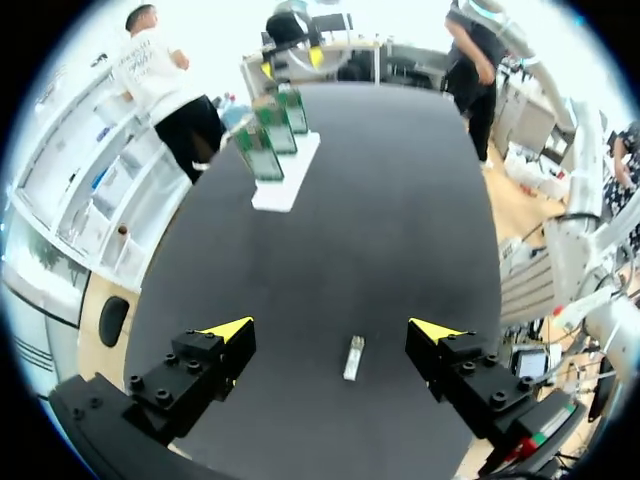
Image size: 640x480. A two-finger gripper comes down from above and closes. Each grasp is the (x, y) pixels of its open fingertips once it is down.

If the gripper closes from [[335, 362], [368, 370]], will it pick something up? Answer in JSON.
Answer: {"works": true}

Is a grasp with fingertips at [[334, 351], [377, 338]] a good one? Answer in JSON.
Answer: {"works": true}

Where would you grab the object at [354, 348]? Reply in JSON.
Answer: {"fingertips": [[329, 356], [376, 371]]}

